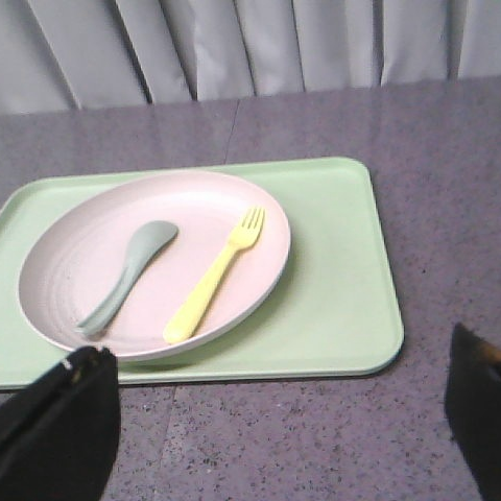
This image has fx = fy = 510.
forward distance from the jaw tips along the approach axis to the grey-green spoon @ (153, 235) (centimetres)	33.7
required lateral move for the grey-green spoon @ (153, 235)	left
